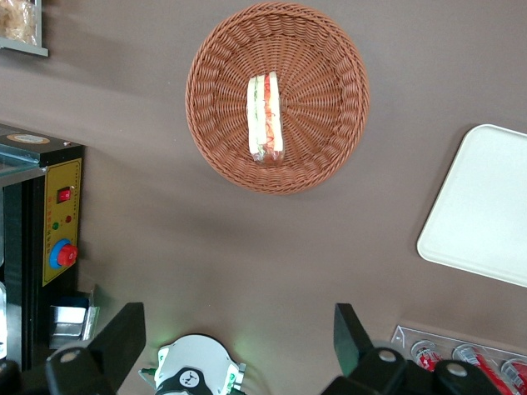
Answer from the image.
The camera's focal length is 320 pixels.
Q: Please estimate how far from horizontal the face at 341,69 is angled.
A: 59 deg
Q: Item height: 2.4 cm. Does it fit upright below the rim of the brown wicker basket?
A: yes
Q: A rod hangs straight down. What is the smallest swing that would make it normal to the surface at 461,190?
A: 1 deg
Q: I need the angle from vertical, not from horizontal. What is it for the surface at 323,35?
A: 28 deg
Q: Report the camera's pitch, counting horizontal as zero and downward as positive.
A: 73 deg
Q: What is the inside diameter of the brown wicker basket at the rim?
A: 27.6 cm
